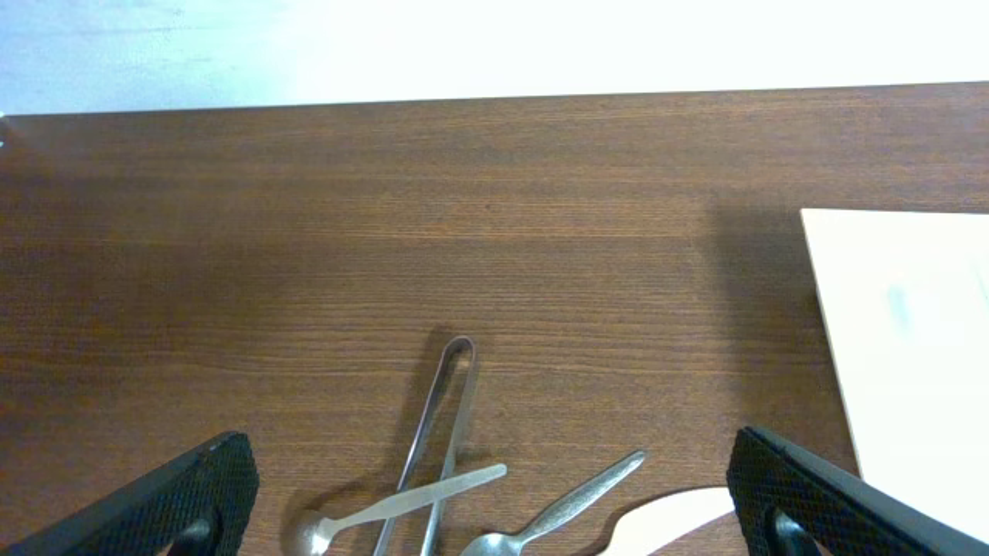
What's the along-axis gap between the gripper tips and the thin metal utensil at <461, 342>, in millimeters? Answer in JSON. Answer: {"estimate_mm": 217}
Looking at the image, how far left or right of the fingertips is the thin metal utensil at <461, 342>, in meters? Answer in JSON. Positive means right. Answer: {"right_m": -0.024}
